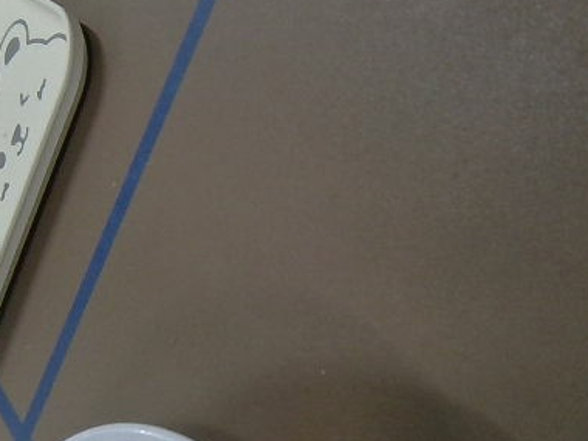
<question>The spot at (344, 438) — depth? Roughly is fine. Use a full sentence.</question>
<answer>Along the camera's viewing axis, the spot at (344, 438) is 0.21 m out.</answer>
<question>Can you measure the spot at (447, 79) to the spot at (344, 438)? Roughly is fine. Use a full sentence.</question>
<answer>A straight line from the spot at (447, 79) to the spot at (344, 438) would be 0.11 m long.</answer>
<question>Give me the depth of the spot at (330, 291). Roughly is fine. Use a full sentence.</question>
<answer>In camera coordinates, the spot at (330, 291) has a depth of 0.22 m.</answer>
